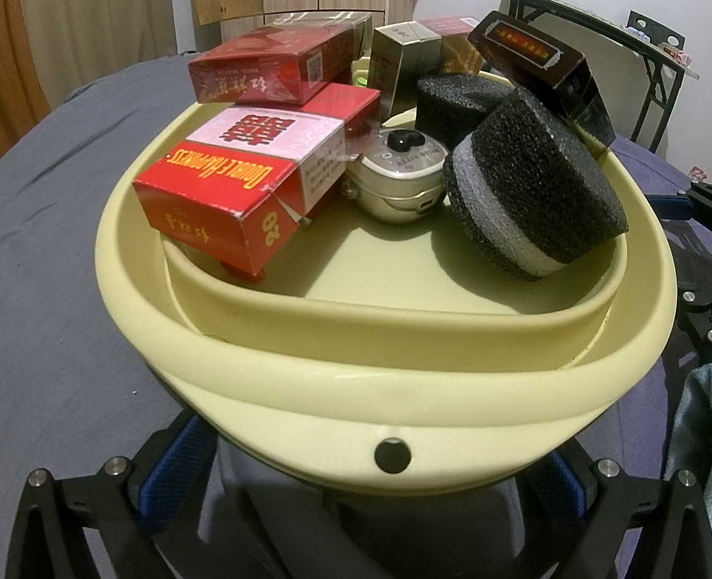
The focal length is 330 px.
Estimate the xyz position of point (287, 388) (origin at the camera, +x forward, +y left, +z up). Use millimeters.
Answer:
(62, 13, -19)

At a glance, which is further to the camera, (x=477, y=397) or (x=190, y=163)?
(x=190, y=163)

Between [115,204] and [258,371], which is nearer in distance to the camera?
[258,371]

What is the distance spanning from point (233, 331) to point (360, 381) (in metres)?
0.045

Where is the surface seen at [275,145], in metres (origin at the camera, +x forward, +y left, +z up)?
(0.088, 0.023, 0.042)

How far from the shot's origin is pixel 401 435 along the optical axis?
59 millimetres

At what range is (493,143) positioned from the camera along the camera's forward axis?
91mm

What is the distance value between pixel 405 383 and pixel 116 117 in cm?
35.0

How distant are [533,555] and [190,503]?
100 mm

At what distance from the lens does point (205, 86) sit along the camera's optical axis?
3.96 inches

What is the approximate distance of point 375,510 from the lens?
0.073 meters

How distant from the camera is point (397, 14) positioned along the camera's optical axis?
1.223 metres

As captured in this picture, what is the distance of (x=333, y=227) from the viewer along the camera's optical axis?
133mm

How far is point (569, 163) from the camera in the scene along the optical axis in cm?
7.3

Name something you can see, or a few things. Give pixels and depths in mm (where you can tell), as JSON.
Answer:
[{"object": "gold box", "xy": [403, 63]}, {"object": "dark box", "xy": [538, 63]}, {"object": "pale yellow basin", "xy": [312, 368], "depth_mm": 63}, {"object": "grey blanket", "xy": [26, 298]}, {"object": "small cream round gadget", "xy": [401, 176], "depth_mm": 110}, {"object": "red Double Happiness box", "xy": [247, 184], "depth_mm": 78}]

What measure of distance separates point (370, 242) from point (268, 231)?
0.181 ft

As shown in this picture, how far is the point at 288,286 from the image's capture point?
11.6 cm
